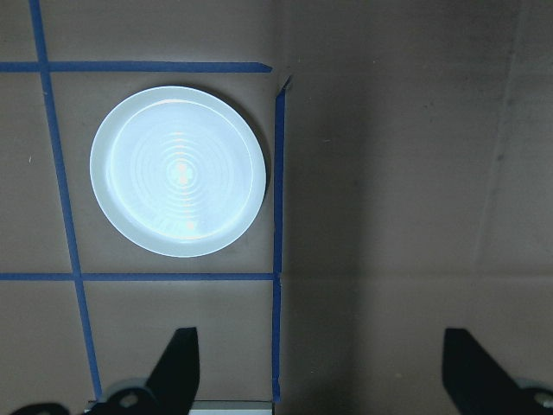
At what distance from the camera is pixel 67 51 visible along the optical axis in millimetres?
393

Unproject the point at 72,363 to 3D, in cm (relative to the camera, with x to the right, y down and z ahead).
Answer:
(-26.7, 20.0, 51.2)

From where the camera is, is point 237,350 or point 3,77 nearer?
point 3,77

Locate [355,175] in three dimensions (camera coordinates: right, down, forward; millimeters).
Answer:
(82, -36, 435)

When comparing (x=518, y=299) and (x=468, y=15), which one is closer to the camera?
(x=468, y=15)

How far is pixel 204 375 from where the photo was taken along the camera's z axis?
1.706 feet

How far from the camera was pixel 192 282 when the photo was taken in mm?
476

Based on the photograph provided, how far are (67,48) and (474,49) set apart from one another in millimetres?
401

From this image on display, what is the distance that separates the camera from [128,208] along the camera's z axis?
439mm

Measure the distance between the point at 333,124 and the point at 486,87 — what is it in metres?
0.160

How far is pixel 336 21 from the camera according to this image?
0.386 metres

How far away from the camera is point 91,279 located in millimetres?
474

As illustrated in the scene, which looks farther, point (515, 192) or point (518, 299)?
point (518, 299)

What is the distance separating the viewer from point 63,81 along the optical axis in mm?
402

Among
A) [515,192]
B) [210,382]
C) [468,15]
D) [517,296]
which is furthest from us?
[210,382]

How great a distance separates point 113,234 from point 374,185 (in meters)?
0.299

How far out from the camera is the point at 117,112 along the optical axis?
401 millimetres

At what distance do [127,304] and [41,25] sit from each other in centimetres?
31.4

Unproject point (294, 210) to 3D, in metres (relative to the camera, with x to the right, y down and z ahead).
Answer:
(0.016, 0.003, 0.448)

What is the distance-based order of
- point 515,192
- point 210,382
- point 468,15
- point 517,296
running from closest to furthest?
point 468,15
point 515,192
point 517,296
point 210,382

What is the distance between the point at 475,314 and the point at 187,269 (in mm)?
355

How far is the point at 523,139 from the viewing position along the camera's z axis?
42.4 cm

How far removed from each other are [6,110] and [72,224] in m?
0.135
